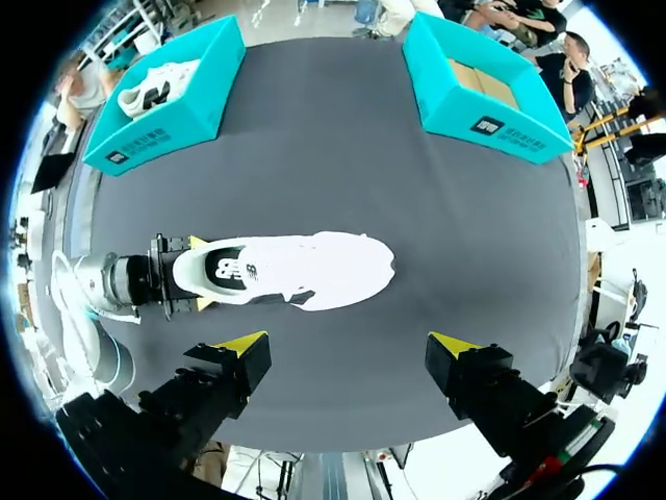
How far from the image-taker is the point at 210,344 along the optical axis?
1.018 feet

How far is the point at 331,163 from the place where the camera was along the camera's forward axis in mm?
333

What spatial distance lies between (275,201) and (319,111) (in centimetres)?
18.7

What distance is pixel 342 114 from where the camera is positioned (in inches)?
13.20

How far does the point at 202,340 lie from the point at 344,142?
1.416 feet

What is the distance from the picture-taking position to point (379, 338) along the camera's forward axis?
336 mm

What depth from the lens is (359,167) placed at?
1.104ft

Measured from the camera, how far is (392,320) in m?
0.338

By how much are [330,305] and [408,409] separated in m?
0.278

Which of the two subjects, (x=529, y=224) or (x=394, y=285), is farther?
(x=529, y=224)

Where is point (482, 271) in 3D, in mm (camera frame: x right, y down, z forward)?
(248, 28, 354)

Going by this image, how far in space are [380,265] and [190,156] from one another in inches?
15.91

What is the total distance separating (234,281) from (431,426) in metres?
0.484

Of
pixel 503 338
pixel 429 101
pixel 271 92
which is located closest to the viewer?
pixel 429 101

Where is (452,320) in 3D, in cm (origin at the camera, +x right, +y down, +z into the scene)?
(18.3, 11.4, 34.8)

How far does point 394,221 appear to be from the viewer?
340mm

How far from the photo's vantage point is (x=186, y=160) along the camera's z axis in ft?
1.011

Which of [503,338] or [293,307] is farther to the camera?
[503,338]

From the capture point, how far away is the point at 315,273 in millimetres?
254

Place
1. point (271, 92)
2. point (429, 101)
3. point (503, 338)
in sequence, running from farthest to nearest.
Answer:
point (503, 338) > point (271, 92) > point (429, 101)

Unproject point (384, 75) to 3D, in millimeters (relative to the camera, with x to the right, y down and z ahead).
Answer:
(75, -386, 344)

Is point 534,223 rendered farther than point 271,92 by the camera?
Yes

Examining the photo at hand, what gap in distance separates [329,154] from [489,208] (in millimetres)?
317
